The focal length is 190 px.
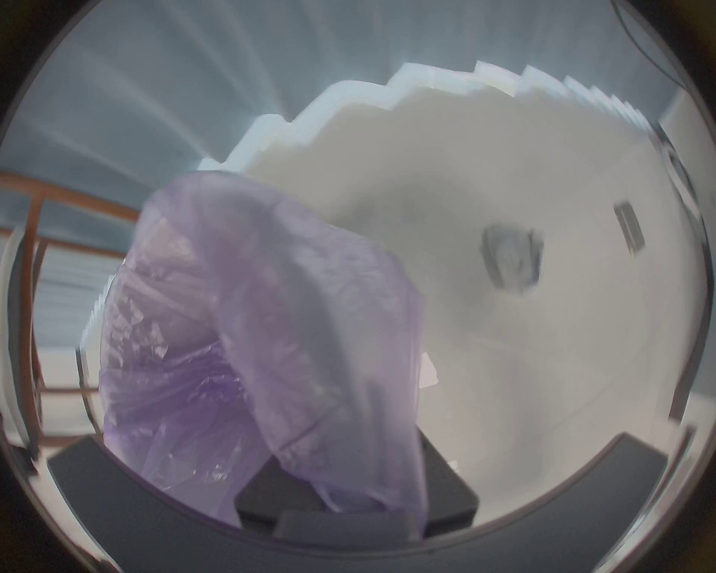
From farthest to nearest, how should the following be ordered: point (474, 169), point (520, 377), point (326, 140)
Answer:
point (326, 140) → point (474, 169) → point (520, 377)

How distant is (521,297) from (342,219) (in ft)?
1.066

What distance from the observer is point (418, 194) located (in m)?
0.299

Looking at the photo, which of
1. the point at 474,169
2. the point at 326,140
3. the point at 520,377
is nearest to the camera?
the point at 520,377

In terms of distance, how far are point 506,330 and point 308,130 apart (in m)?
0.558

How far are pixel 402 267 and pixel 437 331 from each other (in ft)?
0.365

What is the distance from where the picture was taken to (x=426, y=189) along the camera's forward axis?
11.72 inches

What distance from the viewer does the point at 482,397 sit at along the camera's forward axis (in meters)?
0.244

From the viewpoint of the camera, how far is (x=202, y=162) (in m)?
0.376

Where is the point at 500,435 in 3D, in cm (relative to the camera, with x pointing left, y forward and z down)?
(-24.0, 22.5, 25.0)

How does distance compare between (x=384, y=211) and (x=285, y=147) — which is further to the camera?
(x=285, y=147)

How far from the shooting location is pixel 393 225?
0.304 meters

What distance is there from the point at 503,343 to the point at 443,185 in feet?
0.902

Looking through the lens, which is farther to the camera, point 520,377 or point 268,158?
point 268,158

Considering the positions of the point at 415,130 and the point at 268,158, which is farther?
the point at 268,158

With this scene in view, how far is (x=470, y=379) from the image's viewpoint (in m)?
0.253

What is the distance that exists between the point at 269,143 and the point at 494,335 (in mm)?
617

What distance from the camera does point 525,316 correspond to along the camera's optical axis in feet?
0.805

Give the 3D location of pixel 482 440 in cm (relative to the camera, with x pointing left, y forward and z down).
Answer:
(-20.8, 23.2, 25.5)

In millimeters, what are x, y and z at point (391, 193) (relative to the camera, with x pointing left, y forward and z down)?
(-59, 309, -161)

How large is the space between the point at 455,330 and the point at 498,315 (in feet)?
0.245

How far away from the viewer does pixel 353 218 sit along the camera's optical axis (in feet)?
1.044

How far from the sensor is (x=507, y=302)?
255 millimetres
